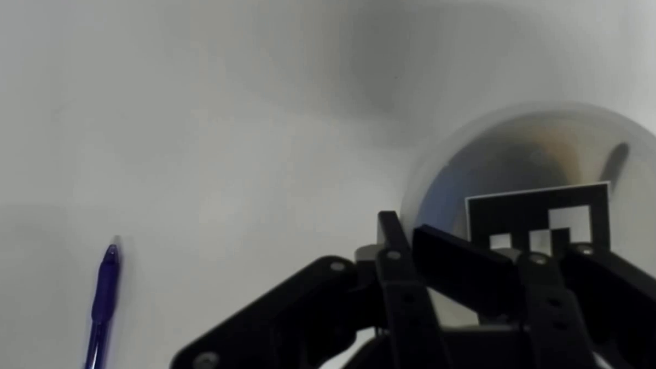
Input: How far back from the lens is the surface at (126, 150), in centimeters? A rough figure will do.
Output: ~24 centimeters
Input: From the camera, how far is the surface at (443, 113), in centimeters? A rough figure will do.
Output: ~23 centimeters
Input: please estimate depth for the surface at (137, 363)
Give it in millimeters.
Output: ~252 millimeters
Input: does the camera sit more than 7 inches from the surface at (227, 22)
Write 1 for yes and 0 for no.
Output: 1
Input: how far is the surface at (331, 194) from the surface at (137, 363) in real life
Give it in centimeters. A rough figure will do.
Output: ~16 centimeters
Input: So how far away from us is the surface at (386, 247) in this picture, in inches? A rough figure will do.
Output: ~5 inches
